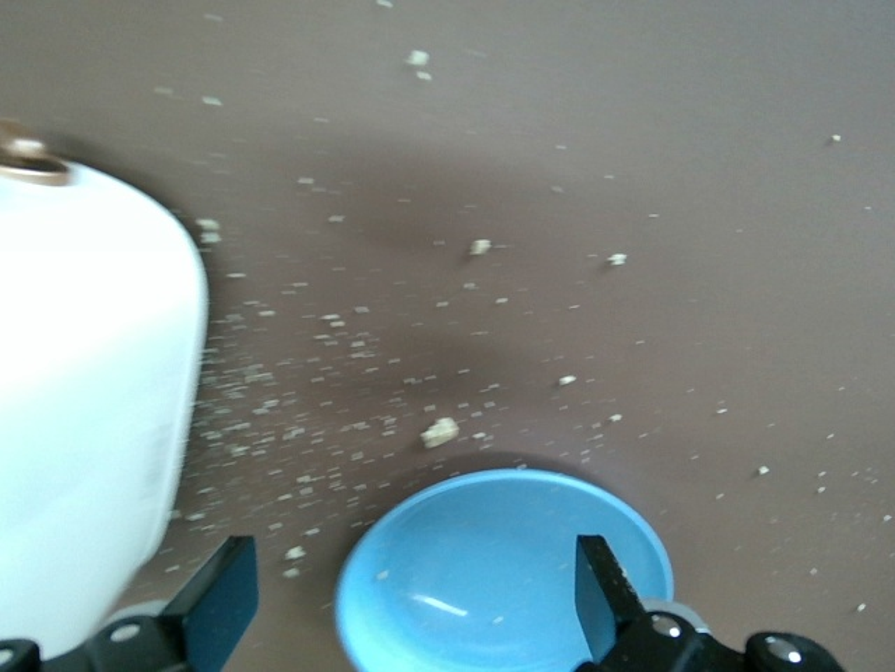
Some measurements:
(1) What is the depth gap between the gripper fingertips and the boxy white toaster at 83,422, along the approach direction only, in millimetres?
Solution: Approximately 13 mm.
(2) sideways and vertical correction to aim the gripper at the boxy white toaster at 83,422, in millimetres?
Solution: Left 109 mm, up 35 mm.
